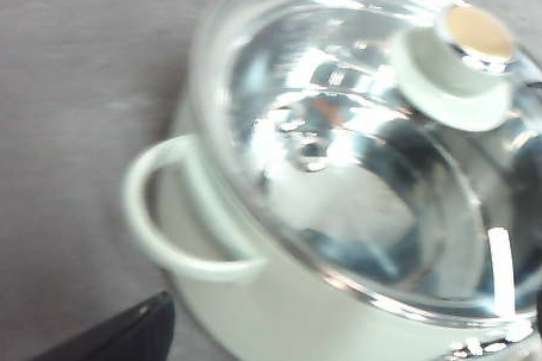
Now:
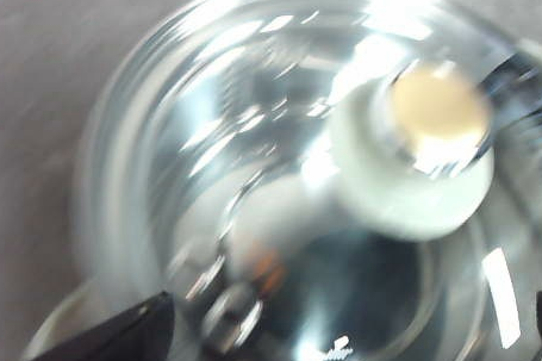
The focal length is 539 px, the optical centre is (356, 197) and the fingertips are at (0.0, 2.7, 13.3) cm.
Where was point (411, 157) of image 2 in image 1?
[463, 52]
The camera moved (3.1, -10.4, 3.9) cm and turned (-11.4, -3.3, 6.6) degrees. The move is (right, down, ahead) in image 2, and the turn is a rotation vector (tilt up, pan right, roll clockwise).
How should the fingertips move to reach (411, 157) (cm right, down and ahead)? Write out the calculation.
In image 1: (463, 52)
Lens distortion: small
With the camera's turn undone = (463, 52) rotated by (11.4, 3.3, -6.6) degrees = (480, -89)
Parallax in y = -89 − 157 = -246 px
Pixels from centre = -89 − 197 = -286 px
Depth = (focal length × move down − pixels from centre × move ahead) / parallax = (539 × (-10.4) − (-286) × 3.9) / (-246) = (-5605.6 − (-1115.4)) / (-246) = -4490.2 / (-246) = 18.3 cm
Right of the camera = (x − centre x) × depth / focal length = (411 − 356) × 18.3 / 539 = 1.9 cm
Down from the camera = (y − centre y) × depth / focal length = (157 − 197) × 18.3 / 539 = -1.4 cm
Offset = (right, down, depth) − fingertips = (1.9, -1.4, 18.3) − (0.0, 2.7, 13.3) = (1.9, -4.1, 5.0) cm
Between the fingers? no
